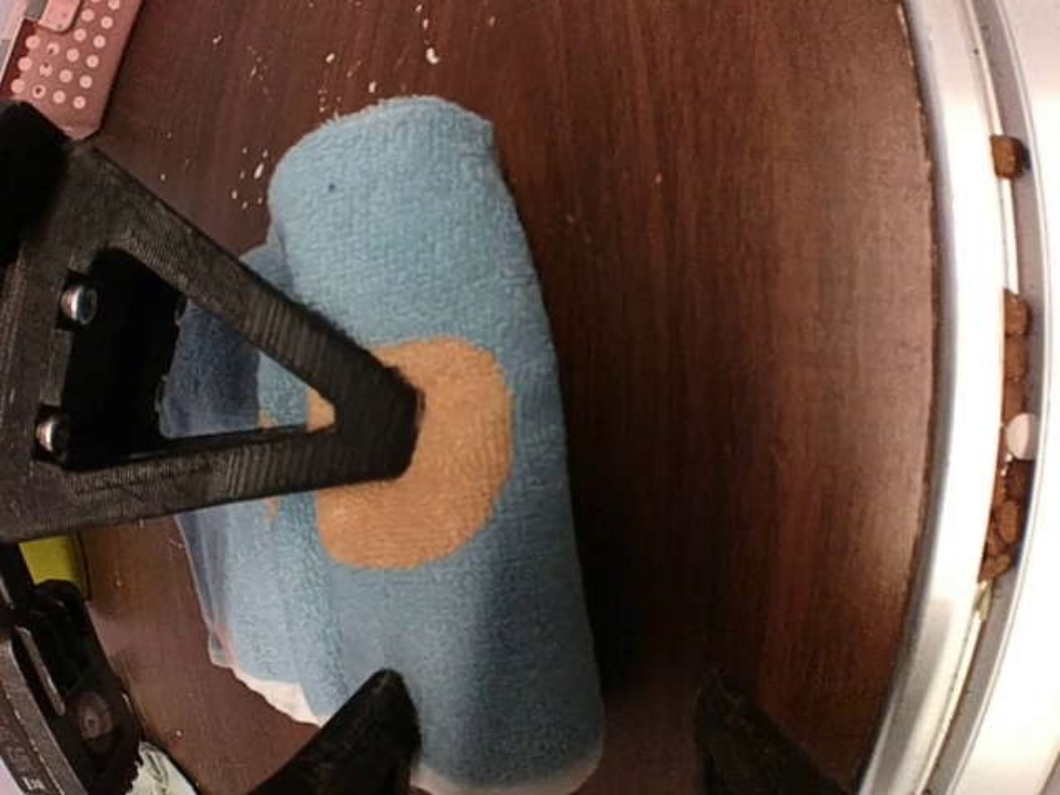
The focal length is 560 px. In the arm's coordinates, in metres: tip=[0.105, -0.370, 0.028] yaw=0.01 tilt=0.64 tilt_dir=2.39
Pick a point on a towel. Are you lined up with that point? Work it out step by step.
Towel: pixel (436, 575)
Going straight down, the gripper lands at: (550, 703)
Error right in the image ~ -0.014 m
Error up in the image ~ 0.026 m
Image right, in the arm's axes = (cos(yaw), sin(yaw)) = (cos(0.01), sin(0.01)) = (1.000, 0.010)
Image up, in the arm's axes = (-sin(yaw), cos(yaw)) = (-0.010, 1.000)
Move = error right * image right + error up * image up = -0.014 * (1.000, 0.010) + 0.026 * (-0.010, 1.000) = (-0.014, 0.026) m
New position = tip + move = (0.105, -0.370) + (-0.014, 0.026) = (0.091, -0.344) m
Length of the move = sqrt((-0.014)**2 + 0.026**2) = 0.030 m
Lined up (within 0.02 m)? 0.030 >= 0.02, so no
